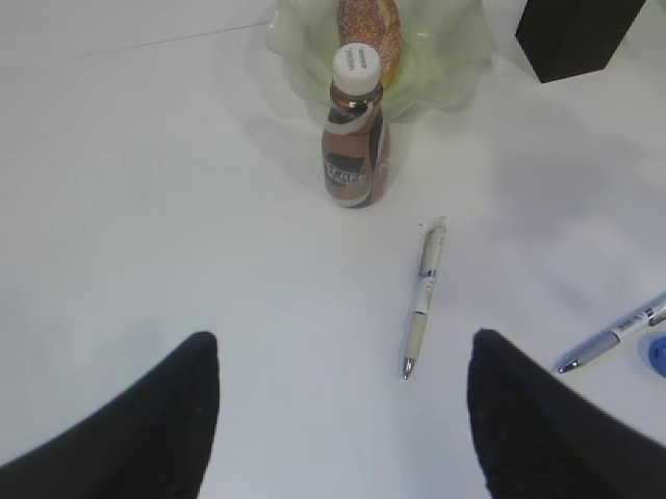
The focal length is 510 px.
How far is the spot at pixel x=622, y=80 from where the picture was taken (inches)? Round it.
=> 21
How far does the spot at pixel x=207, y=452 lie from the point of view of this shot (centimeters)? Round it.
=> 11
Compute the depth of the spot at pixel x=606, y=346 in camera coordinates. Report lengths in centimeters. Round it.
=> 40
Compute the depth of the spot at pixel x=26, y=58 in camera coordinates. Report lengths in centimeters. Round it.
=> 56
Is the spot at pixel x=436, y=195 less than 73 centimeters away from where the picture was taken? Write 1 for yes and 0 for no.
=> 1
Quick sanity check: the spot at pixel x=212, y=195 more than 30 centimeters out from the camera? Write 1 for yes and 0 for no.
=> 1
